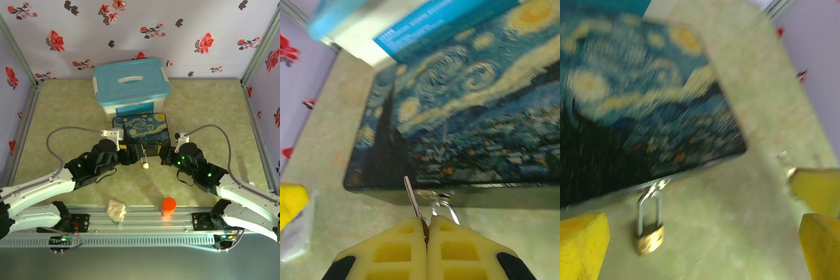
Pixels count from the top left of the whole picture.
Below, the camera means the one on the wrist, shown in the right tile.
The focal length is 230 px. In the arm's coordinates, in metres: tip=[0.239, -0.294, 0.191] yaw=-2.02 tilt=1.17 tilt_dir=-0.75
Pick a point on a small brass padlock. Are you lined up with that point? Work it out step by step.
Small brass padlock: at (649, 235)
Where the gripper would land if it went straight down: (627, 238)
Error right in the image ≈ 0.040 m
Error up in the image ≈ 0.013 m
Image right, in the arm's axes = (cos(yaw), sin(yaw)) = (cos(-2.02), sin(-2.02)) = (-0.434, -0.901)
Image up, in the arm's axes = (-sin(yaw), cos(yaw)) = (0.901, -0.434)
Move = error right × image right + error up × image up = 0.040 × (-0.434, -0.901) + 0.013 × (0.901, -0.434) = (-0.006, -0.042) m
New position = tip + move = (0.239, -0.294) + (-0.006, -0.042) = (0.233, -0.336) m
Distance to move = √((-0.006)² + (-0.042)²) = 0.042 m
Lined up (within 0.02 m)? 0.042 ≥ 0.02, so no
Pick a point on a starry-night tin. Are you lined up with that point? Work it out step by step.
Starry-night tin: at (619, 114)
Where the gripper would land if it went straight down: (627, 238)
Error right in the image ≈ -0.026 m
Error up in the image ≈ 0.092 m
Image right, in the arm's axes = (cos(yaw), sin(yaw)) = (cos(-2.02), sin(-2.02)) = (-0.434, -0.901)
Image up, in the arm's axes = (-sin(yaw), cos(yaw)) = (0.901, -0.434)
Move = error right × image right + error up × image up = -0.026 × (-0.434, -0.901) + 0.092 × (0.901, -0.434) = (0.094, -0.017) m
New position = tip + move = (0.239, -0.294) + (0.094, -0.017) = (0.333, -0.311) m
Distance to move = √(0.094² + (-0.017)²) = 0.096 m
Lined up (within 0.02 m)? 0.096 ≥ 0.02, so no
